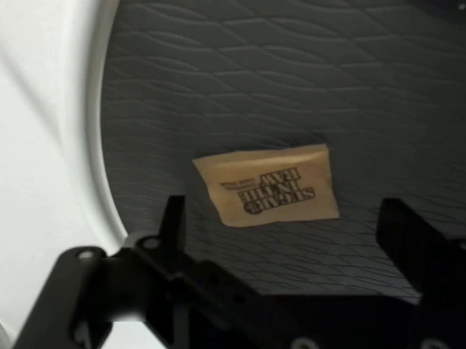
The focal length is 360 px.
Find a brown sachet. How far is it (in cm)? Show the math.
Location: (270, 187)
Opposite edges: (208, 192), (332, 180)
Apparent span = sqrt((332 - 208)^2 + (192 - 180)^2) = 125 px
Physical span: about 6.2 cm
Depth = focal length * physical span / apparent span = 360 * 6.2 / 125 = 17.9 cm
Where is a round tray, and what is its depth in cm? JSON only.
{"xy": [88, 116], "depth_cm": 15.7}
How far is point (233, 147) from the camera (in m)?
0.17
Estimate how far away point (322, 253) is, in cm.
21.0
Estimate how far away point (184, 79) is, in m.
0.15
